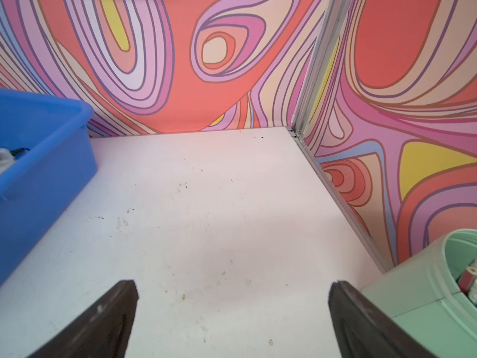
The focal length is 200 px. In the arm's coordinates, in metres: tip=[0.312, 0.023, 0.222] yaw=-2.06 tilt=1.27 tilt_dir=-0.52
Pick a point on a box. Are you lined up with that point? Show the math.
Box: at (21, 202)
Spot straight below the gripper: below the picture
Gap right in the picture ≈ -0.281 m
Gap up in the picture ≈ 0.139 m
Picture right, in the arm's axes = (cos(yaw), sin(yaw)) = (cos(-2.06), sin(-2.06)) = (-0.470, -0.883)
Picture up, in the arm's axes = (-sin(yaw), cos(yaw)) = (0.883, -0.470)
Move = gap right * picture right + gap up * picture up = -0.281 * (-0.470, -0.883) + 0.139 * (0.883, -0.470) = (0.255, 0.183) m
Target = tip + move = (0.312, 0.023) + (0.255, 0.183) = (0.567, 0.206) m
Distance to move = sqrt(0.255^2 + 0.183^2) = 0.314 m
Lined up (within 0.02 m)? 0.314 >= 0.02, so no
